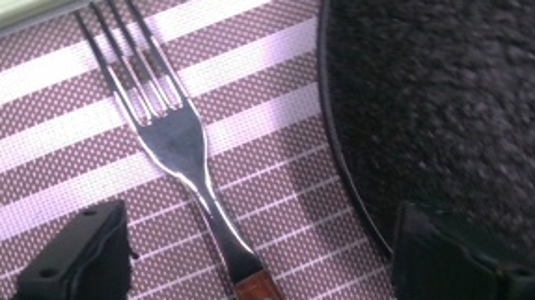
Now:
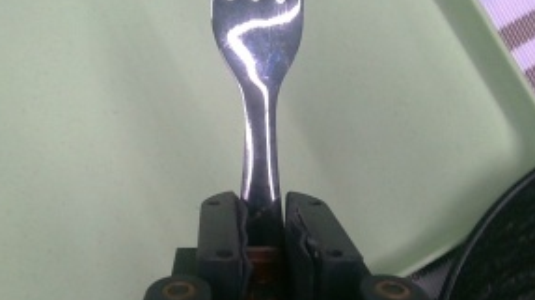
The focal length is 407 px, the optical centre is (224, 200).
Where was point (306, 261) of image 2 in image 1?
on the gripper
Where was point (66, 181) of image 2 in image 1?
out of view
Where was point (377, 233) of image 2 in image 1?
out of view
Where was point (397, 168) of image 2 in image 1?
out of view
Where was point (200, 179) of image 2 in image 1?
out of view
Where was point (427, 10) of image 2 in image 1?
out of view
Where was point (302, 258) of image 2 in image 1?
on the gripper
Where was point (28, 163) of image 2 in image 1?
out of view
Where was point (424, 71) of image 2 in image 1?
out of view
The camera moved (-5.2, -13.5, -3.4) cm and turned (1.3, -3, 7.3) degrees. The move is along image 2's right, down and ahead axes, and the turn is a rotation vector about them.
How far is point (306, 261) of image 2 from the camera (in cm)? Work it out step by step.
Match in image 1: it moves with the camera, so can't triangulate
Estimated depth ~ 7.9 cm
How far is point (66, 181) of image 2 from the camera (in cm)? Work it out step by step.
Match in image 1: out of view, so can't triangulate
Estimated depth ~ 18.6 cm
